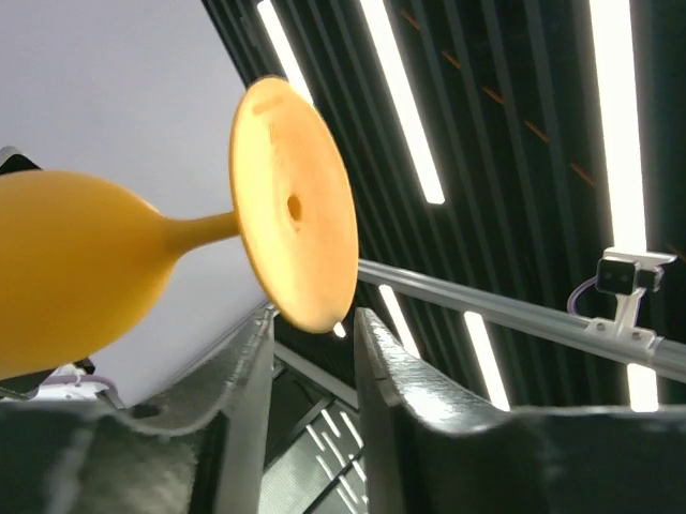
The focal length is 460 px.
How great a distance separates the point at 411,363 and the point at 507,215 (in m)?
2.180

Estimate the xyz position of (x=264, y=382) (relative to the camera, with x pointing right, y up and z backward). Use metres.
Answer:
(-0.017, -0.027, -0.097)

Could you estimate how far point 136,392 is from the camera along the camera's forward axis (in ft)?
2.779

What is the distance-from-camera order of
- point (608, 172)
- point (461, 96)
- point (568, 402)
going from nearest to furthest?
point (608, 172) < point (461, 96) < point (568, 402)

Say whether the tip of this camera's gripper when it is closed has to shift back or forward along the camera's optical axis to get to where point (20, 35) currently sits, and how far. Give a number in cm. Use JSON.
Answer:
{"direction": "forward", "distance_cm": 49.5}

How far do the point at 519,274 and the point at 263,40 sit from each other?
1819 mm

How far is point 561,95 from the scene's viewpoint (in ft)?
5.380

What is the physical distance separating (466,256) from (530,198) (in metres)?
0.567

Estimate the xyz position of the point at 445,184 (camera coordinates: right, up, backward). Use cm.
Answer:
(49.4, 35.1, -227.3)

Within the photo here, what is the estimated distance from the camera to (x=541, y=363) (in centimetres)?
279.2

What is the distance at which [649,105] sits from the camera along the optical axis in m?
1.447

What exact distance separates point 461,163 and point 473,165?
0.181ft

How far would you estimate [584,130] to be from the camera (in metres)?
1.746

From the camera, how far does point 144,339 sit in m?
0.838

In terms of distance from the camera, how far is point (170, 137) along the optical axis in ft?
2.630

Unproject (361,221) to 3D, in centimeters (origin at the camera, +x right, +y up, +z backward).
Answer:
(11.4, 22.5, -292.2)

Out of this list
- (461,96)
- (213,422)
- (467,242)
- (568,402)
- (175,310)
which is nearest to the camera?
(213,422)

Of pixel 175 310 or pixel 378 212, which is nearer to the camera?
pixel 175 310

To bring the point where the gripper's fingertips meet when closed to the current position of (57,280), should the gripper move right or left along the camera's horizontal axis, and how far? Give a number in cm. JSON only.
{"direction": "left", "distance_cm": 7.9}

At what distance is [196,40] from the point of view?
797 mm

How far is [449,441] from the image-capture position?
0.044 metres

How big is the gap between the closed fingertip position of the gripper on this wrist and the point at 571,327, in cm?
58.4

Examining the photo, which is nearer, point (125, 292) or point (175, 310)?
point (125, 292)

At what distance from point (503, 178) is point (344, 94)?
887 mm

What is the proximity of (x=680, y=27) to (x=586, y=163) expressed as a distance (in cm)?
55.4

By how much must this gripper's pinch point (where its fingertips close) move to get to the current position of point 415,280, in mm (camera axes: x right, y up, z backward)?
(135, -21, -671)

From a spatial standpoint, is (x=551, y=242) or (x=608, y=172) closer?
(x=608, y=172)
